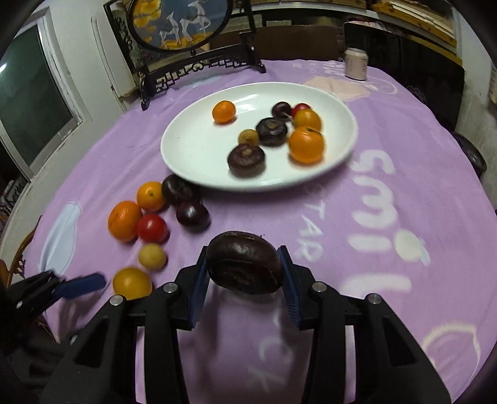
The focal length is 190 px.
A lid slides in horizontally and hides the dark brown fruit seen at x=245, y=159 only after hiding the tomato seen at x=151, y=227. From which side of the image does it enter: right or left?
Left

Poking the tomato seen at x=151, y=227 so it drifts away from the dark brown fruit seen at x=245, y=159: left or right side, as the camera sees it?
Right

